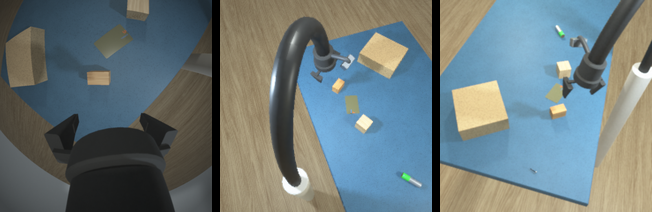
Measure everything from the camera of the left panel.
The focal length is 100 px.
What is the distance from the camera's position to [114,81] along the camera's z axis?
258 millimetres

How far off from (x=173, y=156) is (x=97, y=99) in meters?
2.183

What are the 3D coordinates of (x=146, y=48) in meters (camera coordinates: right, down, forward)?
(0.103, -0.141, 0.209)

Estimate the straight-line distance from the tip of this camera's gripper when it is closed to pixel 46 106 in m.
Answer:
0.293

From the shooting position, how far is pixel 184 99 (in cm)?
110.8

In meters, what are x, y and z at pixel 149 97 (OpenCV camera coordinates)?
(0.121, -0.023, 0.261)

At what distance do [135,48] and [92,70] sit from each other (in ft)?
0.410

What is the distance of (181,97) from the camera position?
1.104m

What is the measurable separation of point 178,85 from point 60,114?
133.8cm

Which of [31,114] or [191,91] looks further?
[31,114]

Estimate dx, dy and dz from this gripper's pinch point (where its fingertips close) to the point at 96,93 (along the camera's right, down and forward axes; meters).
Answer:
(-0.033, -0.051, 0.138)

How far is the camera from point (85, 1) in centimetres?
16.6

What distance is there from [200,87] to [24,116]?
3.322 m

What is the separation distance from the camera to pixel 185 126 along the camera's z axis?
1271 mm

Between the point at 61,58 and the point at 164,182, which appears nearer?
the point at 164,182

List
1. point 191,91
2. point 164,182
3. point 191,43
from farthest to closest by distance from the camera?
1. point 191,91
2. point 191,43
3. point 164,182

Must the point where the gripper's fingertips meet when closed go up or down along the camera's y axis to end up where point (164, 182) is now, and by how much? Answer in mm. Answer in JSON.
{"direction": "down", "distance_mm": 25}

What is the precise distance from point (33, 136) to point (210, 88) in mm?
3721

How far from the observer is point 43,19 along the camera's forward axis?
0.193 metres

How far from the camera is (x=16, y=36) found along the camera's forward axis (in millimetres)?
167

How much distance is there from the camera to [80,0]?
0.165m

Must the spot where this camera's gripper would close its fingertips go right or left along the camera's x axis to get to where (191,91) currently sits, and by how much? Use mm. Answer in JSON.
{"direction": "right", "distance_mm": 1177}

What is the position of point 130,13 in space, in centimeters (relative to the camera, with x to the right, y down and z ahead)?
(5.7, -20.2, 15.0)

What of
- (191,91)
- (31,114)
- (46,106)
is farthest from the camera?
(31,114)

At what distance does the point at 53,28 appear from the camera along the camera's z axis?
0.209 m

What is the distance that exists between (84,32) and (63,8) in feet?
0.397

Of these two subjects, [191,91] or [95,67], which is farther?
[191,91]
